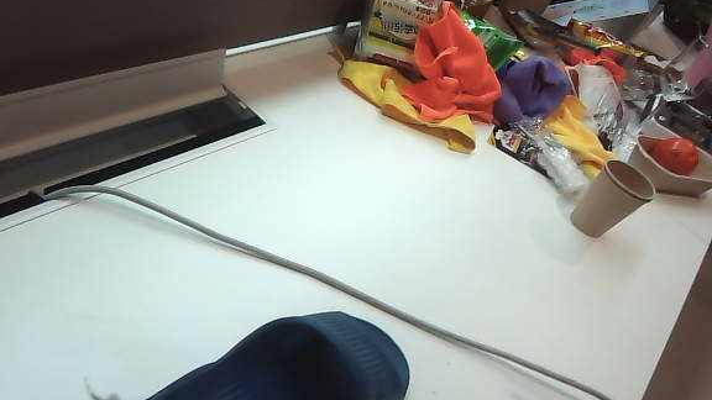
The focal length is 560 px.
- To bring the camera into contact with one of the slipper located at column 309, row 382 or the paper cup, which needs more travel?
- The paper cup
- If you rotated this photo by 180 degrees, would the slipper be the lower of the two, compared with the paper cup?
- No
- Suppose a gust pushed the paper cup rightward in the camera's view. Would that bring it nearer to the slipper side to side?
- No
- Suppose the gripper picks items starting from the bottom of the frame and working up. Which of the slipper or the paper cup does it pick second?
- The paper cup
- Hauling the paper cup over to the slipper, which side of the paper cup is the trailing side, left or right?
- Right
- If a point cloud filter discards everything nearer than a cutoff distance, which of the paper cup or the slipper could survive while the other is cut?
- The paper cup
